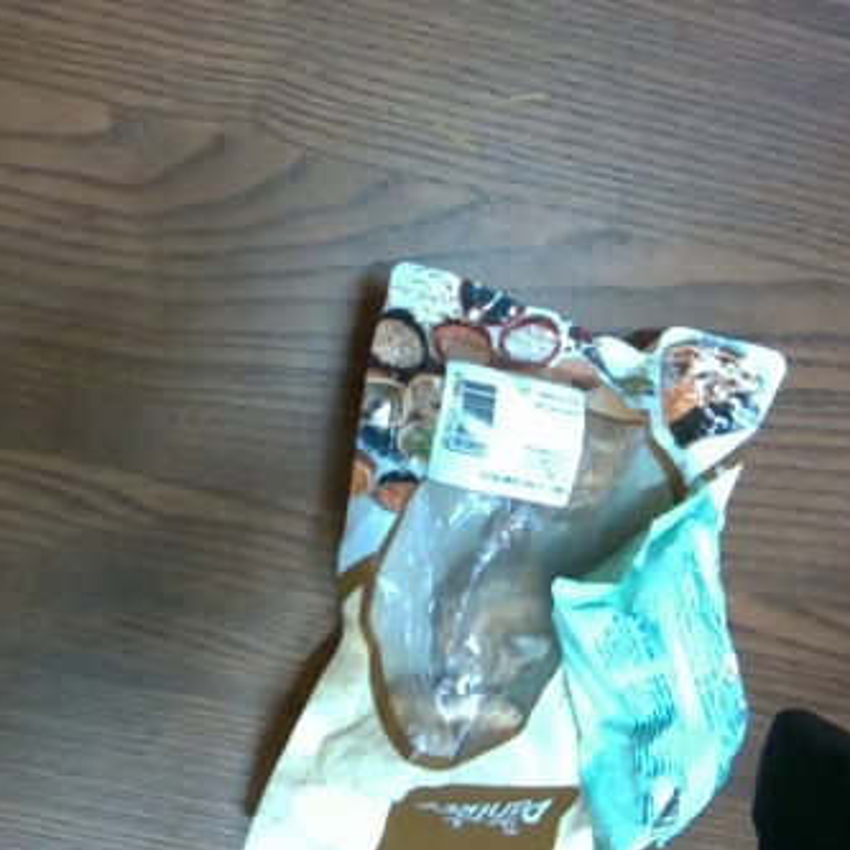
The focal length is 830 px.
Q: Are my fingertips within 10 cm of the packet seen at 519,736? (yes/no)
A: no
Q: Align with the white barcode label seen at 506,447: left or right?
A: right
Q: how far forward along the gripper's axis is the white barcode label seen at 506,447 relative to the finger tips
I need it in cm. A rough figure will do.
A: 18 cm
